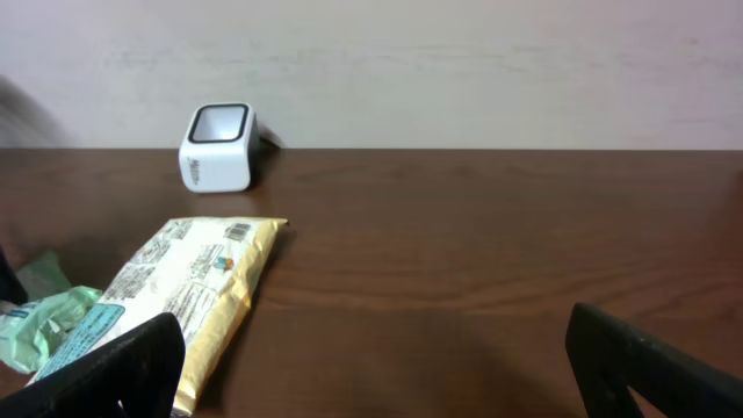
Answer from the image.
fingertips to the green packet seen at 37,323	11.7 in
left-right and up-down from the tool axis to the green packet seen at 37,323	left by 9.4 in / down by 4.6 in
